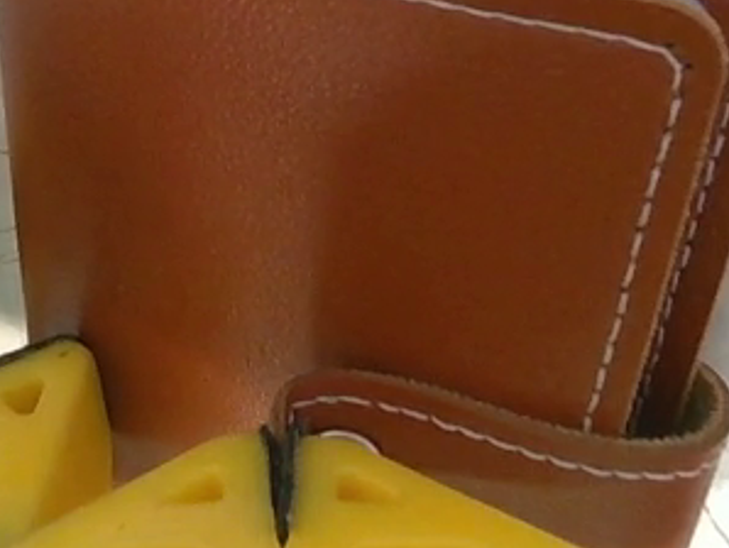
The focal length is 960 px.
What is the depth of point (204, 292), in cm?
10.2
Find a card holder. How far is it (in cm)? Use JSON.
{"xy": [402, 145], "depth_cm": 8.3}
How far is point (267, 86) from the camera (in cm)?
8.7
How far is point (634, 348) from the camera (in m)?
0.081
